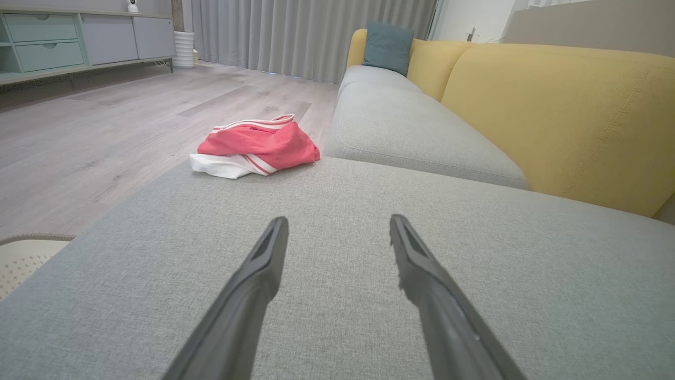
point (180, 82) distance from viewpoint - 228 cm.
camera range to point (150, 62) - 264 cm.
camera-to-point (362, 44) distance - 252 cm.
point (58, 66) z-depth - 148 cm.
